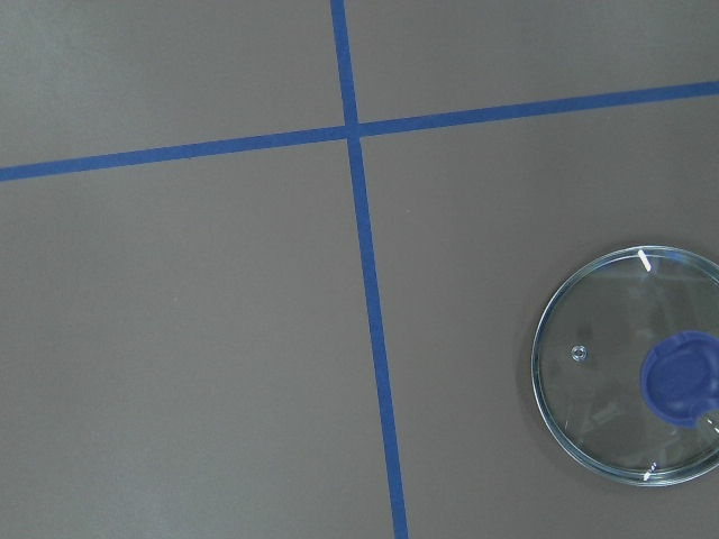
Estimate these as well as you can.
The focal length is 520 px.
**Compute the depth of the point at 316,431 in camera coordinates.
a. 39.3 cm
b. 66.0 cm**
a. 39.3 cm

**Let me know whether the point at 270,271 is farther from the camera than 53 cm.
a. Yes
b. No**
b. No

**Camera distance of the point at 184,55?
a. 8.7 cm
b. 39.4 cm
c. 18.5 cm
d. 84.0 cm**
b. 39.4 cm

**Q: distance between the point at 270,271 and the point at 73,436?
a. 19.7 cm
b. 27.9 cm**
a. 19.7 cm

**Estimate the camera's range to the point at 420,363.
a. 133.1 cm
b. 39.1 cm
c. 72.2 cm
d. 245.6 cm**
b. 39.1 cm

